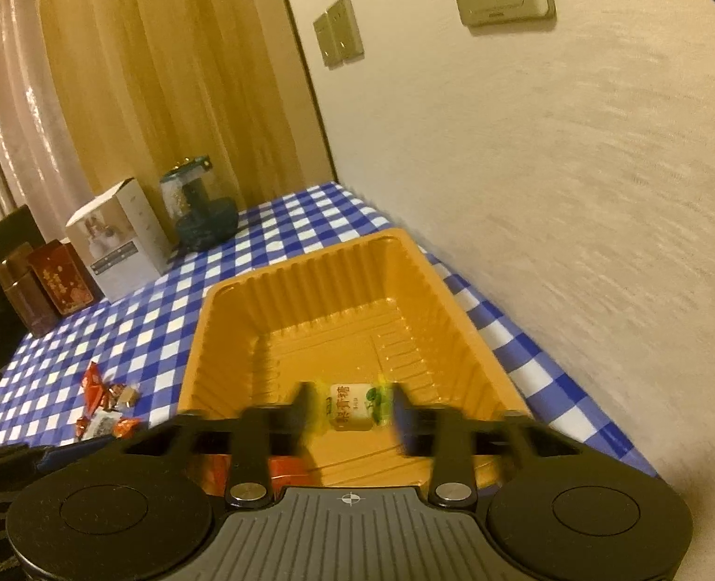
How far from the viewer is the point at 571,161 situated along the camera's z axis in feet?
0.56

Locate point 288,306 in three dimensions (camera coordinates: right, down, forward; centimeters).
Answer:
(-7.1, 1.6, 35.7)

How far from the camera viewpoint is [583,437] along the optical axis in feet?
0.62

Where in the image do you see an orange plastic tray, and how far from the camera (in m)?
(304, 273), 0.349 m

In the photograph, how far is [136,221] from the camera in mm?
529

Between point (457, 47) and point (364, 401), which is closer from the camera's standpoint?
point (364, 401)

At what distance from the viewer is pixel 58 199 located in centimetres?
113.3

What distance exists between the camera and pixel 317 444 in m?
0.24

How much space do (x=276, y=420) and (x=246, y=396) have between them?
8.74 inches

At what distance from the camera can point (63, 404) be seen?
343mm

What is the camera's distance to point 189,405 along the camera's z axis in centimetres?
21.6

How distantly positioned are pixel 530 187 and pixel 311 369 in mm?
237

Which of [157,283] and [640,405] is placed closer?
[640,405]

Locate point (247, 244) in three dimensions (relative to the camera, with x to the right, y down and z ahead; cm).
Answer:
(-19.0, -8.1, 58.0)

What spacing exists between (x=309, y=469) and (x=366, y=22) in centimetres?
44.8

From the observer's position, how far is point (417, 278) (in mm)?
288

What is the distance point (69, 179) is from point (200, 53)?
116.6cm

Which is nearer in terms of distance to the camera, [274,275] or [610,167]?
[610,167]
